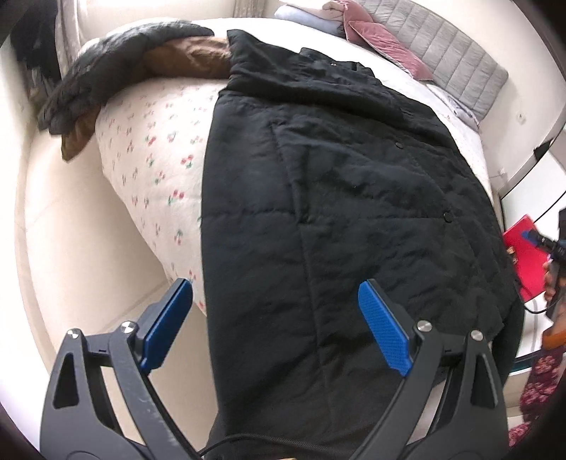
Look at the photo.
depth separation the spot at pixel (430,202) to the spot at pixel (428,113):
21.8 cm.
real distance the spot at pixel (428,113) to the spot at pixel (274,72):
48.1 cm.
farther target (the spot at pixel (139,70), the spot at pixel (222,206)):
The spot at pixel (139,70).
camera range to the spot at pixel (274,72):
28.6 cm.
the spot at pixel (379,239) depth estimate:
18.1 cm.
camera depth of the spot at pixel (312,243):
15.9 cm.
